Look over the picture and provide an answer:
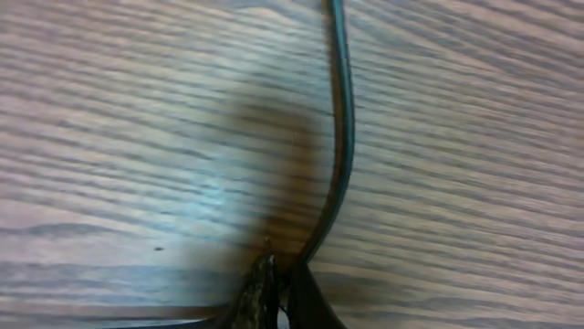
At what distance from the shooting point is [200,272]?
10.0cm

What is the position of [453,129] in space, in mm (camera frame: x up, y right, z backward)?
(12, 56, -100)

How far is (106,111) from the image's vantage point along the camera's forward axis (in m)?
0.096

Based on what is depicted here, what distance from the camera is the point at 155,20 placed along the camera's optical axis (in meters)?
0.095

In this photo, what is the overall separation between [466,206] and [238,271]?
0.268ft

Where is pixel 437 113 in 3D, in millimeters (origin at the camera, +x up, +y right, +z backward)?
(17, 50, -100)

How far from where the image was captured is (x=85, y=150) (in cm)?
9.6

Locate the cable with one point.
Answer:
[342,137]

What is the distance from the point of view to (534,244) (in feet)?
0.340

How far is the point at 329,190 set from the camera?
10.0cm

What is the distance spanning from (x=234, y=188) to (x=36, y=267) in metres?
0.072

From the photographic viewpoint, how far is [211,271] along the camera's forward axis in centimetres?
10.0

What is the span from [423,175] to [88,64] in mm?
117

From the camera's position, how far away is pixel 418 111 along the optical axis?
0.327 ft

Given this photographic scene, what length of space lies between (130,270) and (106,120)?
0.166 ft
